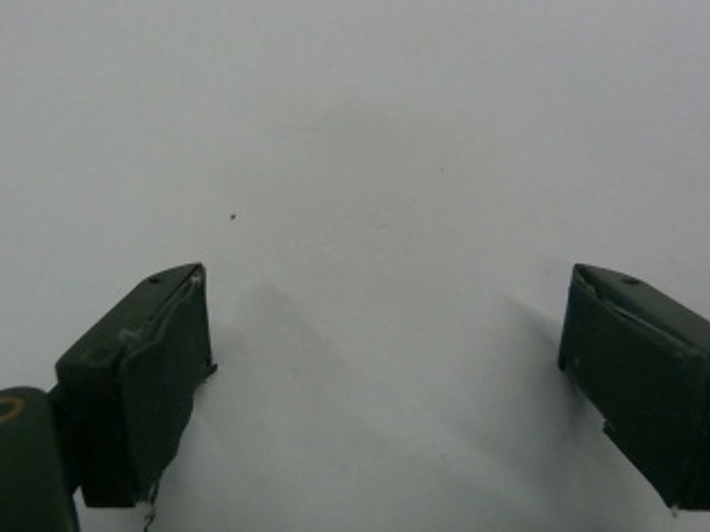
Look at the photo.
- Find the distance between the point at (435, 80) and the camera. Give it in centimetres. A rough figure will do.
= 15
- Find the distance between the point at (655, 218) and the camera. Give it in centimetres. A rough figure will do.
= 13
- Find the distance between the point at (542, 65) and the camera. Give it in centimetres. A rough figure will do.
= 15
